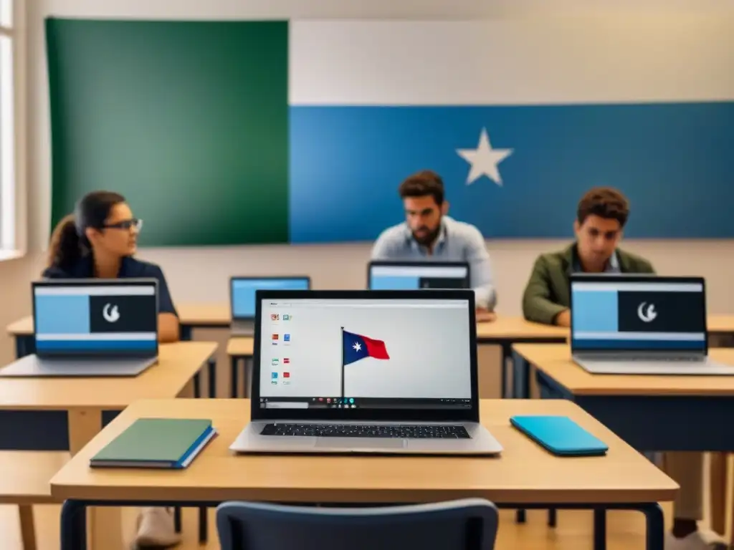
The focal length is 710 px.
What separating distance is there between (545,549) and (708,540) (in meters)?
0.61

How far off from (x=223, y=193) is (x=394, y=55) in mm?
1402

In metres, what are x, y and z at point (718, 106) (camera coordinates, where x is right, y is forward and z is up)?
(2.26, 4.52, 1.08)

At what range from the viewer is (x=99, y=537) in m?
1.89

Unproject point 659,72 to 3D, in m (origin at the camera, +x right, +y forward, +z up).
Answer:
(1.86, 4.50, 1.29)

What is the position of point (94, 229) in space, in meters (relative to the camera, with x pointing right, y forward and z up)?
(-1.11, 2.88, 0.19)

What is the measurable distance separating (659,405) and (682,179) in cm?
285

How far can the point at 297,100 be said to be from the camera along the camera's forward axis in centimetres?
448

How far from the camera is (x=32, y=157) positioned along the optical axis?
4484 mm

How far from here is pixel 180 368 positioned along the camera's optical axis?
7.78ft

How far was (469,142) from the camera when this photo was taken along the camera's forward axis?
4.54 meters

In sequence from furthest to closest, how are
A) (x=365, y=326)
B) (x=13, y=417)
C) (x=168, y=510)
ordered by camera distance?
(x=168, y=510) > (x=13, y=417) > (x=365, y=326)

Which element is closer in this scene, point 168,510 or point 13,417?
point 13,417

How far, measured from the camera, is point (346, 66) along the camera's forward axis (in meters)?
4.46

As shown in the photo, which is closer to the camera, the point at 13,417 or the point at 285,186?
the point at 13,417

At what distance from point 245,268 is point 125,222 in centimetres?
177

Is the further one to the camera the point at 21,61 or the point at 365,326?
the point at 21,61

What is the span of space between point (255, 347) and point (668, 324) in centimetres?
153

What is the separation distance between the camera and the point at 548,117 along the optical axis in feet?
14.9

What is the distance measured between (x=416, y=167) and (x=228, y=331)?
159 centimetres

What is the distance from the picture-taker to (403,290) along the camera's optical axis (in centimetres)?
163

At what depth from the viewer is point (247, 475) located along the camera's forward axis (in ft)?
4.47

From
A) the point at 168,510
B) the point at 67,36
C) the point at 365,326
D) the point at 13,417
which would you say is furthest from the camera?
the point at 67,36
